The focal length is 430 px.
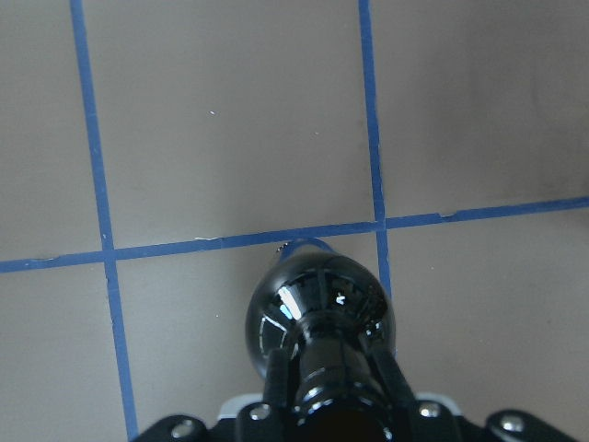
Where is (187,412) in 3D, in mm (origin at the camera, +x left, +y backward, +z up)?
(102, -388, -175)

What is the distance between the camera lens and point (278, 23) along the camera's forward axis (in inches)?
14.42

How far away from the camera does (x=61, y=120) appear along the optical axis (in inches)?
14.29

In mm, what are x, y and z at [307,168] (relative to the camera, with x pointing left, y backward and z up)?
(-8, -377, 46)

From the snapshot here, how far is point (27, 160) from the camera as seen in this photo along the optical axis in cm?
36.4

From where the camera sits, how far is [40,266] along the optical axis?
37.1 centimetres

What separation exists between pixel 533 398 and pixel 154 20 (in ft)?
1.60

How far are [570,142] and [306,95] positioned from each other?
0.24 meters

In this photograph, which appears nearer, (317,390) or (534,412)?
(317,390)

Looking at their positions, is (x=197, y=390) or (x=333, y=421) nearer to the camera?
(x=333, y=421)

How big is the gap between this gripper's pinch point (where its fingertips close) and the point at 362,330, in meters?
0.02

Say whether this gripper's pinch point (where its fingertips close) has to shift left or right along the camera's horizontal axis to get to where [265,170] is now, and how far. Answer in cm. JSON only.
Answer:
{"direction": "left", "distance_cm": 4.1}

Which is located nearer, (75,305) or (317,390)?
(317,390)

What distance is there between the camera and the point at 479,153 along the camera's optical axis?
0.38 m

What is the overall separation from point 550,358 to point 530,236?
0.393ft

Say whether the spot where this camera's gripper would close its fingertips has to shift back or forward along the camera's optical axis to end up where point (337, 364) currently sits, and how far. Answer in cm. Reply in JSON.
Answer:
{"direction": "back", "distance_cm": 3.5}

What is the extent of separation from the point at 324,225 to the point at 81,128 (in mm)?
226

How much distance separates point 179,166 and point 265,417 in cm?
29.3

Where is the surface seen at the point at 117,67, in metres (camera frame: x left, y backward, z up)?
(0.154, -0.362, 0.130)

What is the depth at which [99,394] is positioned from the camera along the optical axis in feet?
1.25

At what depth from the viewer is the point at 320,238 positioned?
382mm

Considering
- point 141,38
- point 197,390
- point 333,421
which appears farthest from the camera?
point 197,390

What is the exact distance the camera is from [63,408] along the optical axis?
0.38 m

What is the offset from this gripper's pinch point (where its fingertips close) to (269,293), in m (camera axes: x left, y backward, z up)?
(0.025, -0.029, 0.026)

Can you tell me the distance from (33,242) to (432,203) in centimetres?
35.3

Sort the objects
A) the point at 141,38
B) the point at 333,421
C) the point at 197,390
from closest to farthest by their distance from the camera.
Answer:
the point at 333,421 → the point at 141,38 → the point at 197,390

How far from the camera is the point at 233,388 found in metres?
0.39
